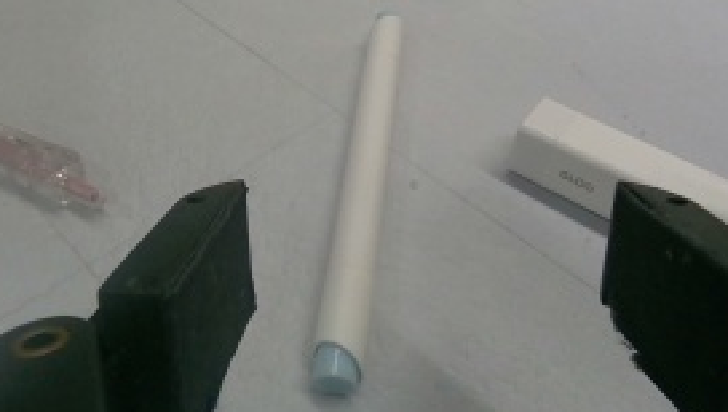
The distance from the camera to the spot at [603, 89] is 21.5 cm.
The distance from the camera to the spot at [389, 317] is 15.1 cm.
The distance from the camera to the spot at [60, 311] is 14.8 cm.
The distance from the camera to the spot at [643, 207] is 8.9 cm.
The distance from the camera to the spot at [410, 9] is 24.3 cm.
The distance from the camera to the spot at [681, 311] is 8.0 cm.
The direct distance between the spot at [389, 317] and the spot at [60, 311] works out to 8.3 cm.
